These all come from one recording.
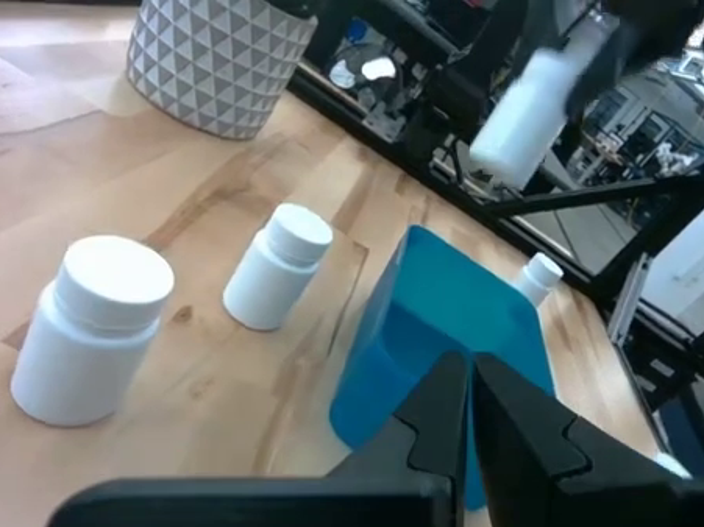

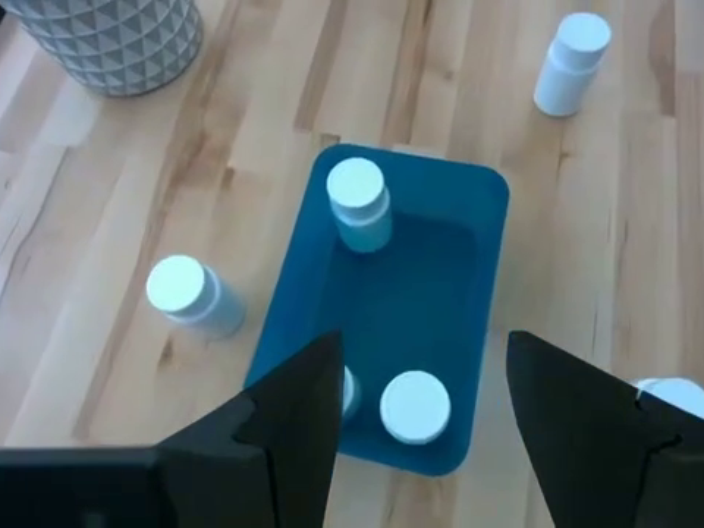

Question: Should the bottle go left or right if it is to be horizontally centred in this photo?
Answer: left

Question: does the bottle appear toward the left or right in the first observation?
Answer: left

